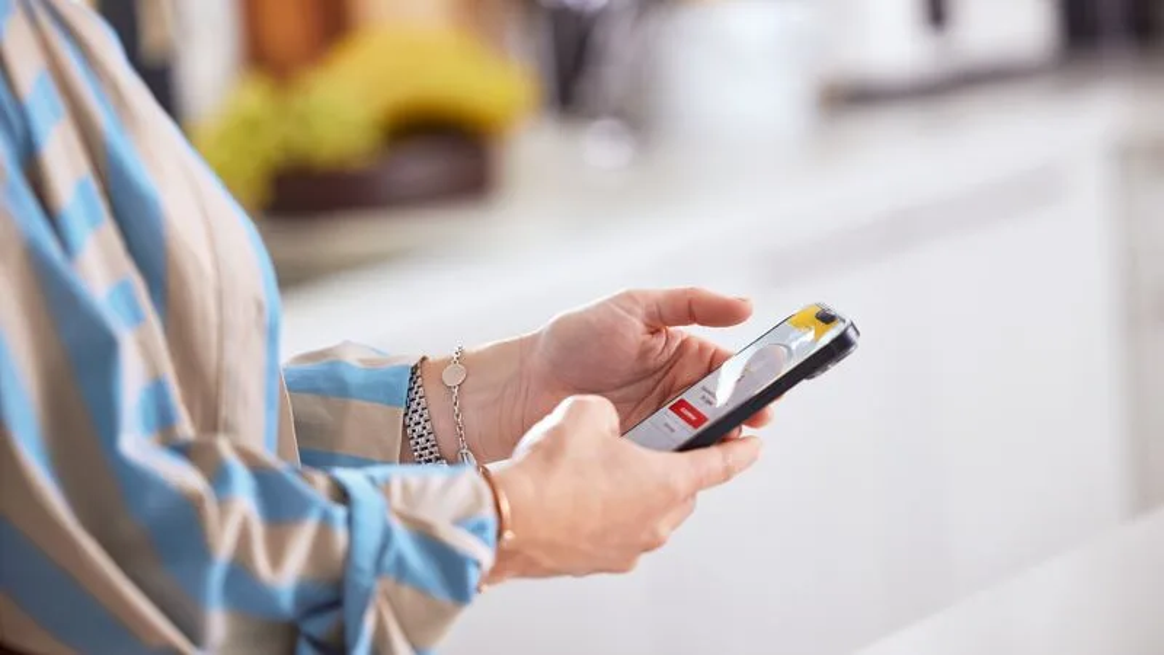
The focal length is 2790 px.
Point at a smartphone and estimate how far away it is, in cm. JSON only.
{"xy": [751, 382], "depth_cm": 132.7}
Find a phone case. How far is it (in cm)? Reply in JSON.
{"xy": [780, 384], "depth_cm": 130.8}
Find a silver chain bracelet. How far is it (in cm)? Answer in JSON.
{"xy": [454, 392], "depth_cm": 144.1}
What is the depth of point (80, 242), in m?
1.195
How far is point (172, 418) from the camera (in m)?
1.213
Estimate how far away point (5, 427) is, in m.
1.160
